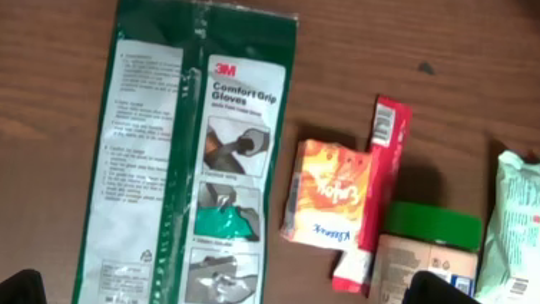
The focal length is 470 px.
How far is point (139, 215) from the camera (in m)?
0.329
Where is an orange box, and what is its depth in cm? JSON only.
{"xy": [327, 197], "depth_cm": 33.6}
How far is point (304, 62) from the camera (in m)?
0.374
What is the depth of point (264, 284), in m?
0.339
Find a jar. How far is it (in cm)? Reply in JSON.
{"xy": [433, 234], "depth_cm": 31.0}
